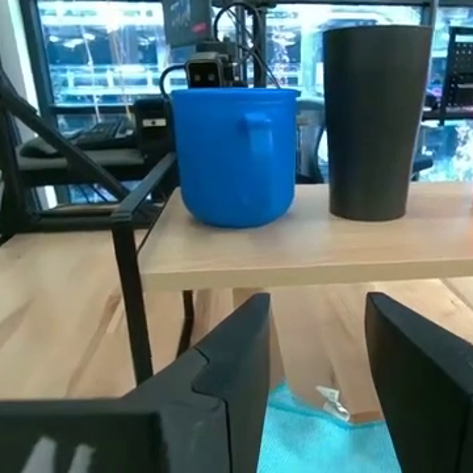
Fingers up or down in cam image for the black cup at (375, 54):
up
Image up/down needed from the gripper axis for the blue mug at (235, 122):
up
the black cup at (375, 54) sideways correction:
2 inches right
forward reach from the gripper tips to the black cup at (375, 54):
8 inches
